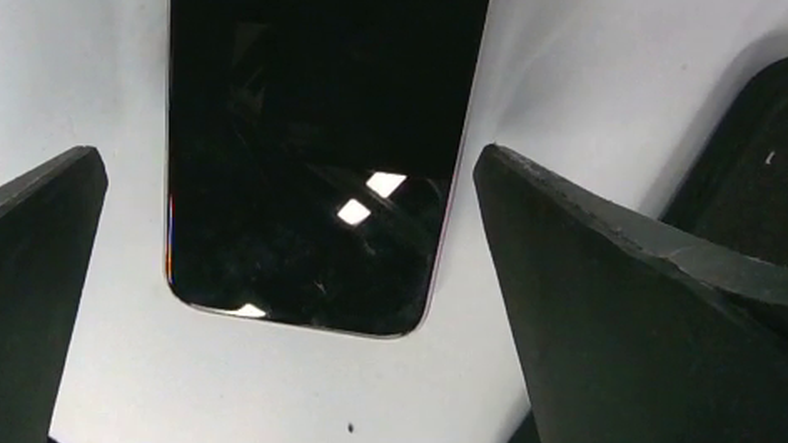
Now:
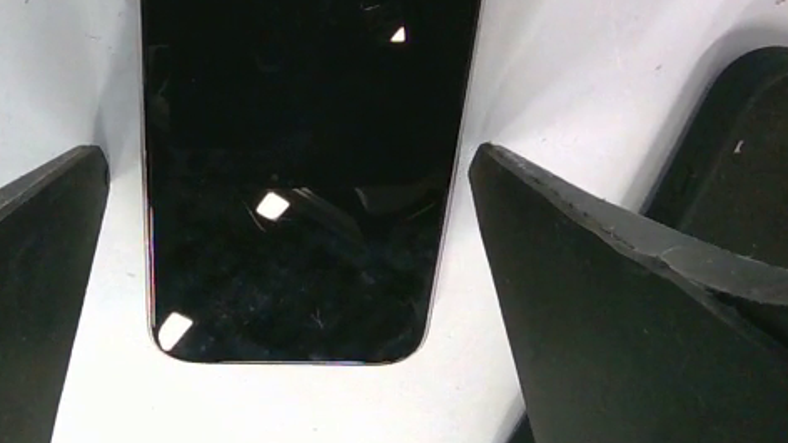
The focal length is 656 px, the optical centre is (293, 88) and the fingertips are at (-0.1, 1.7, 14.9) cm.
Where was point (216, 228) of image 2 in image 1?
[229, 183]
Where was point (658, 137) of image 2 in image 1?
[683, 139]
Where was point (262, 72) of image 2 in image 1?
[280, 42]
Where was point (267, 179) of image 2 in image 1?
[279, 144]
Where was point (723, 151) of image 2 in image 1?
[744, 158]
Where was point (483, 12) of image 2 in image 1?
[495, 9]
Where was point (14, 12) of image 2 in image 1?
out of view
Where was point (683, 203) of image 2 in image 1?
[699, 206]
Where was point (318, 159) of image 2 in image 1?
[327, 136]
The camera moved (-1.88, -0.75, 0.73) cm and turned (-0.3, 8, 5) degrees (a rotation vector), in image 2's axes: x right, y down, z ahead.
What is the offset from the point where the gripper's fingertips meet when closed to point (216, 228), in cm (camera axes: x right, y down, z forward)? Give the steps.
Same point in image 1: (229, 183)
Lens distortion: small
Corrected for the turn = (229, 183) rotated by (0.3, -8, -5) degrees = (144, 191)
Disparity in x = 144 - 216 = -72 px
Pixels from centre = 144 - 293 = -149 px
Depth = (focal length * move right - pixels from centre * move ahead) / disparity = (656 * (-1.88) - (-149) * 0.73) / (-72) = (-1233.28 - (-108.77)) / (-72) = -1124.51 / (-72) = 15.6 cm
Right of the camera = (x - centre x) * depth / focal length = (216 - 293) * 15.6 / 656 = -1.8 cm
Down from the camera = (y - centre y) * depth / focal length = (228 - 88) * 15.6 / 656 = 3.3 cm
Offset = (right, down, depth) - fingertips = (-1.8, 3.3, 15.6) - (-0.1, 1.7, 14.9) = (-1.7, 1.6, 0.7) cm
Would the fingertips close on that exact spot? maybe
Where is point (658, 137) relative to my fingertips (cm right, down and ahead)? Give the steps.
Same point in image 1: (683, 139)
Lens distortion: small
Corrected for the turn = (683, 139) rotated by (0.3, -8, -5) degrees = (570, 104)
Disparity in x = 570 - 658 = -88 px
Pixels from centre = 570 - 293 = 277 px
Depth = (focal length * move right - pixels from centre * move ahead) / disparity = (656 * (-1.88) - 277 * 0.73) / (-88) = (-1233.28 - 202.21) / (-88) = -1435.49 / (-88) = 16.3 cm
Right of the camera = (x - centre x) * depth / focal length = (658 - 293) * 16.3 / 656 = 9.1 cm
Down from the camera = (y - centre y) * depth / focal length = (137 - 88) * 16.3 / 656 = 1.2 cm
Offset = (right, down, depth) - fingertips = (9.1, 1.2, 16.3) - (-0.1, 1.7, 14.9) = (9.2, -0.5, 1.4) cm
Would the fingertips close on that exact spot? no
